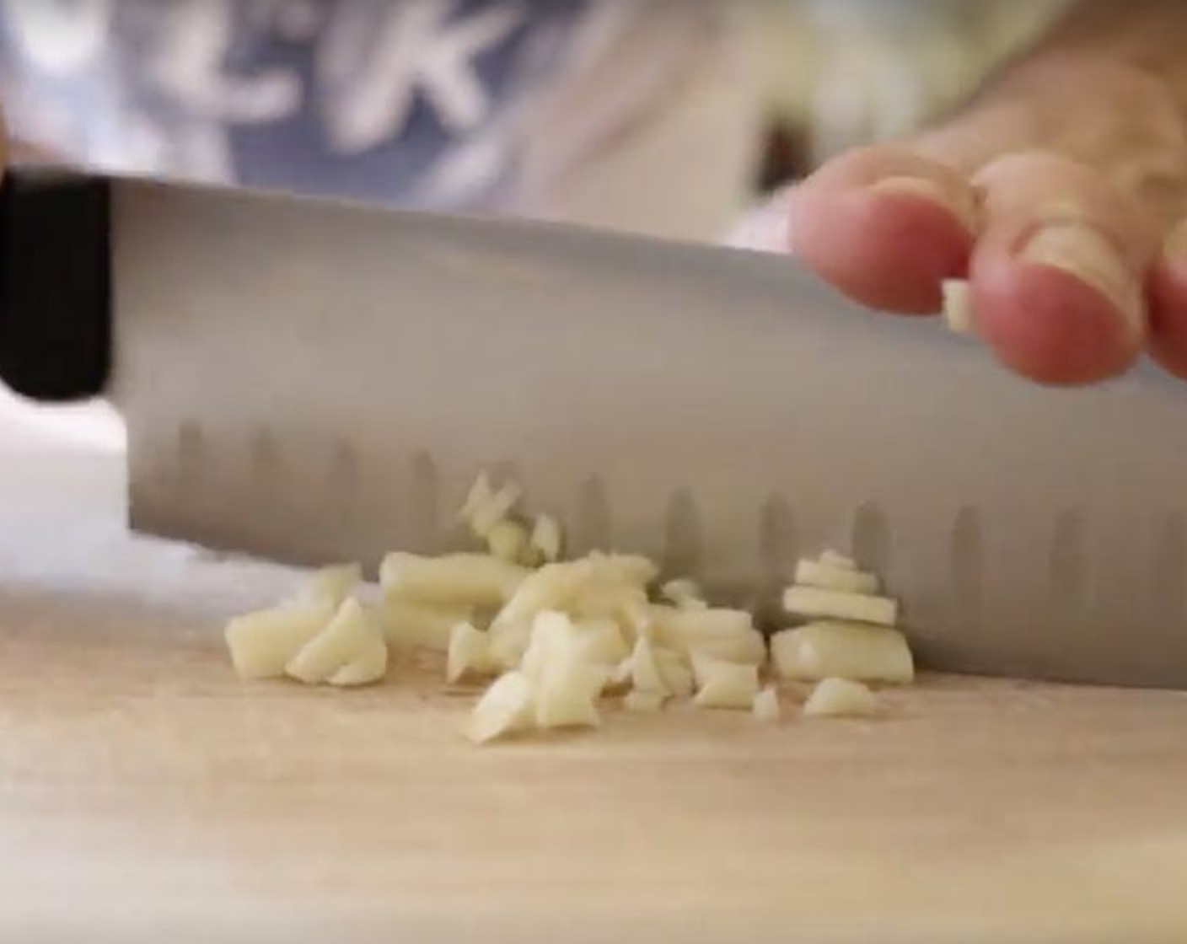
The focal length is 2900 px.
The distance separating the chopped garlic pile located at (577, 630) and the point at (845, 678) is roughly 32 mm.
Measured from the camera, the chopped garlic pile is 338 mm away.
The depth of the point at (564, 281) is 351 mm.
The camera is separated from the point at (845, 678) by 339 mm.
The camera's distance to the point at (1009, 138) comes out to 354 mm.
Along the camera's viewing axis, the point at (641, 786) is 313 mm out.
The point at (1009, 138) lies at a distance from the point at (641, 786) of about 96 mm.
